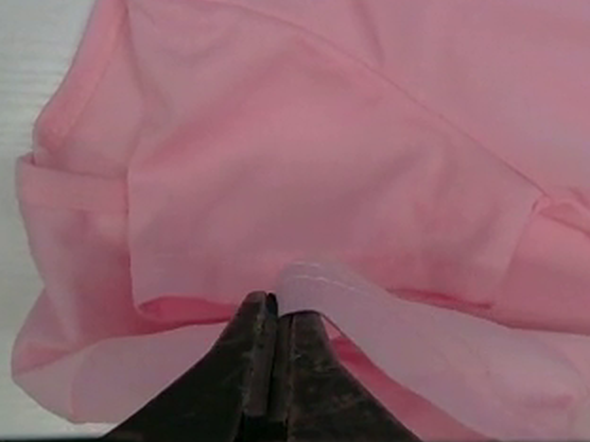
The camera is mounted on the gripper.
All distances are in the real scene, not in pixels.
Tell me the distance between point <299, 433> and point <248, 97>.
21.4 centimetres
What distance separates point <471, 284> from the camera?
28.7 centimetres
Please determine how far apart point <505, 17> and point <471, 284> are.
10.3 centimetres
